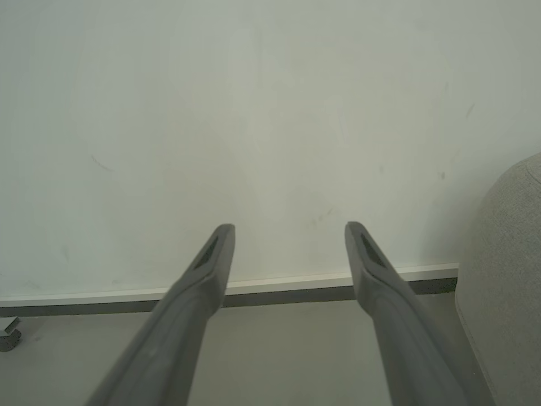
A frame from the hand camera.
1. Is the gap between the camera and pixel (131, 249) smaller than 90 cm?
yes
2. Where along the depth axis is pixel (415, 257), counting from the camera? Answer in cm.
45.8 cm
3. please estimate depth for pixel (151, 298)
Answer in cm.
62.8 cm
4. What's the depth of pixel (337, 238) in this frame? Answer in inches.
18.4 in
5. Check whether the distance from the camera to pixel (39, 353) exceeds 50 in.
no
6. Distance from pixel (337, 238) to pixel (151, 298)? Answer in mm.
433 mm
